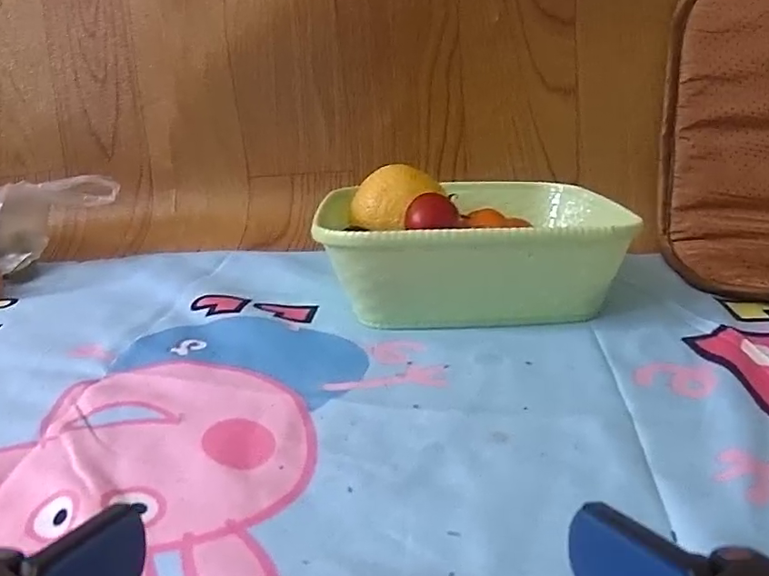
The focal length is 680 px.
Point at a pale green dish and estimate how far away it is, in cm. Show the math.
Pixel: (548, 272)
Edge pixels: (330, 259), (626, 249)
Apparent span = √((626 - 330)² + (259 - 249)²) = 296 px
Real span ≈ 14.8 cm
Depth = focal length · real span / apparent span = 680 · 14.8 / 296 = 34.0 cm
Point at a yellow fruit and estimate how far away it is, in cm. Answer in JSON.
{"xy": [382, 202], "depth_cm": 39.4}
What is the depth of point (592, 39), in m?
0.447
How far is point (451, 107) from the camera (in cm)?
49.0
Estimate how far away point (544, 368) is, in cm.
29.0
